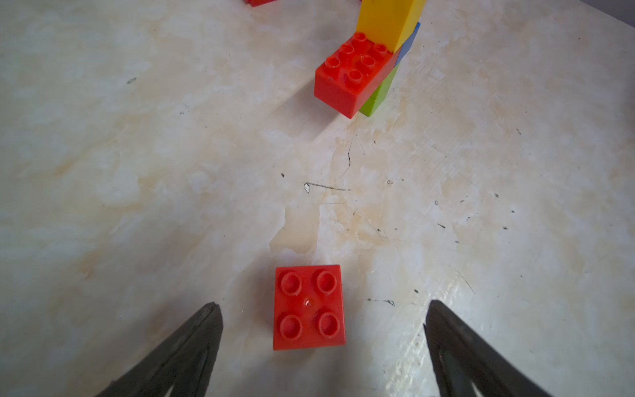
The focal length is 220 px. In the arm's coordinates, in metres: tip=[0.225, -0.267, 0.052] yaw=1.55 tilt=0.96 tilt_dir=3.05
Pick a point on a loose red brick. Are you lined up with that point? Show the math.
Loose red brick: pixel (309, 307)
Spot straight below the gripper: (319, 315)
Error right in the image ≈ -0.005 m
Error up in the image ≈ 0.004 m
Image right, in the arm's axes = (cos(yaw), sin(yaw)) = (cos(1.55), sin(1.55)) = (0.021, 1.000)
Image up, in the arm's axes = (-sin(yaw), cos(yaw)) = (-1.000, 0.021)
Move = error right × image right + error up × image up = -0.005 × (0.021, 1.000) + 0.004 × (-1.000, 0.021) = (-0.004, -0.005) m
New position = tip + move = (0.225, -0.267) + (-0.004, -0.005) = (0.221, -0.272) m
Distance to move = √((-0.004)² + (-0.005)²) = 0.006 m
Lined up (within 0.02 m)? 0.006 < 0.02, so yes
